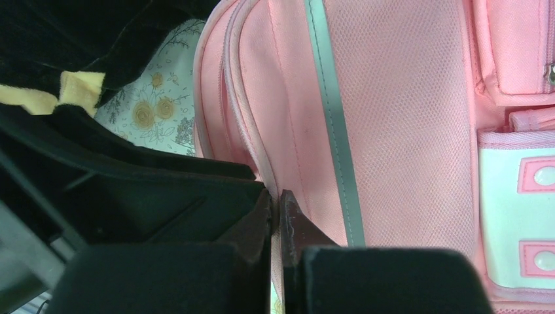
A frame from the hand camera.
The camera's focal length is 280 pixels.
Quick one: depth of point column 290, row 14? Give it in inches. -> ~5.9 in
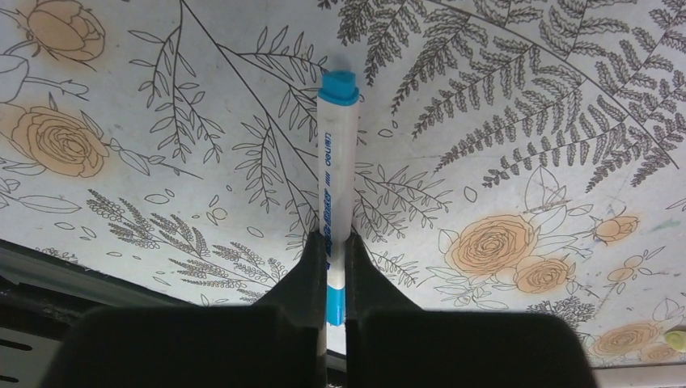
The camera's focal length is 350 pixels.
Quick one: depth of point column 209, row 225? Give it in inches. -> ~5.6 in
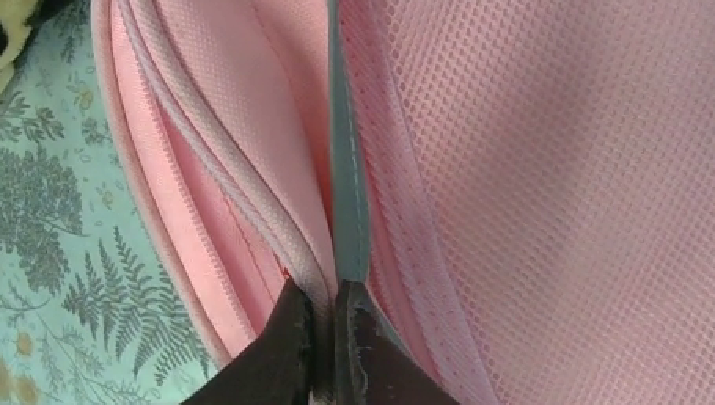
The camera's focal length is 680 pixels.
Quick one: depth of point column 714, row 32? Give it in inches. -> ~6.5 in
